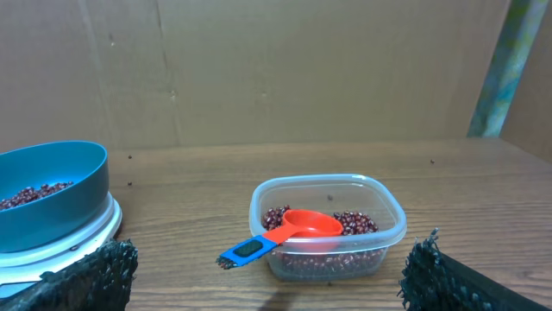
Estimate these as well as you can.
distance from fingertips to the scoop at (247,253) - 12.9 centimeters.
fingertip-to-white scale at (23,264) lateral offset - Left by 26.2 centimeters.
remaining end effector advance to the blue bowl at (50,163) - 27.4 centimeters.
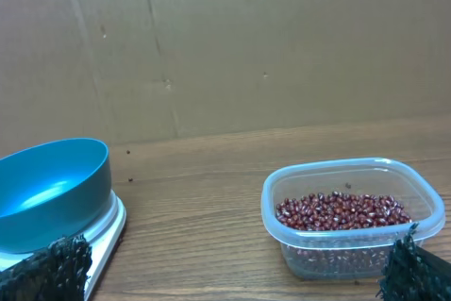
distance from fingertips to the scale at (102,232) - 31.5 centimeters.
fingertip-to-blue bowl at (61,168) lateral offset - Left by 25.0 centimeters.
remaining end effector advance to the blue bowl - 29.5 centimeters.
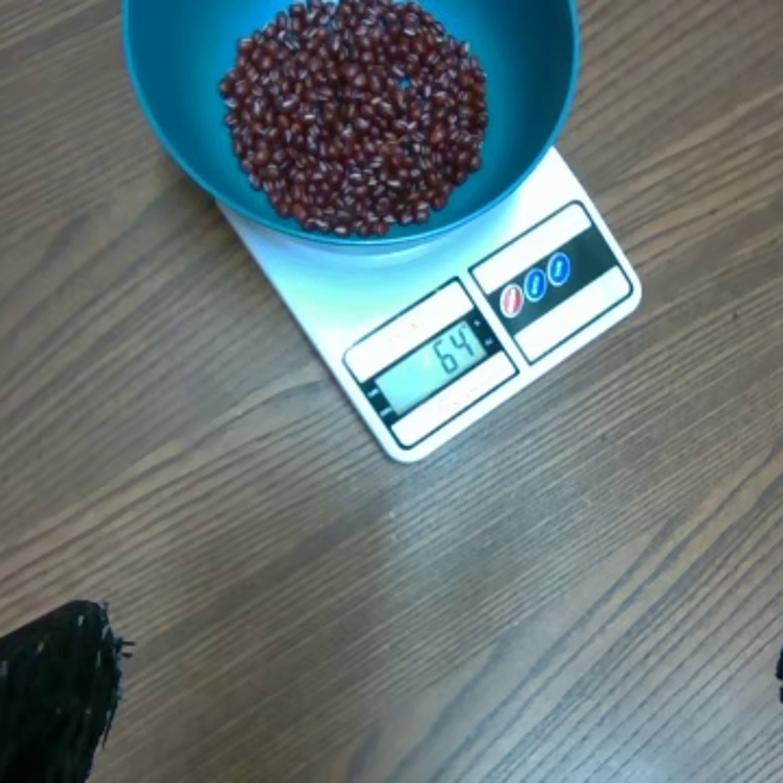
distance from fingertips to the blue bowl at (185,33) - 28.2 centimeters.
fingertip-to-white scale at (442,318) lateral offset - Left by 0.9 centimeters.
remaining end effector advance to the white scale - 24.5 centimeters.
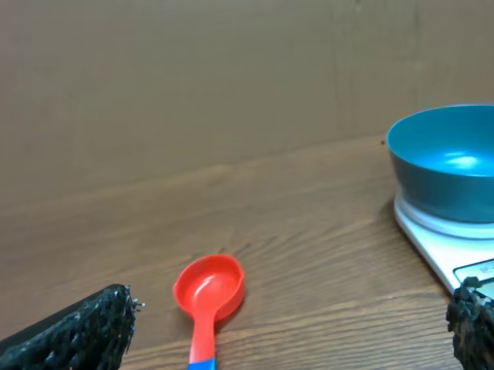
distance from fingertips to the scoop at (209,286) - 25.7 centimeters.
fingertip-to-blue bowl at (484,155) lateral offset - Right by 21.9 centimeters.
remaining end effector advance to the blue bowl - 29.3 centimeters.
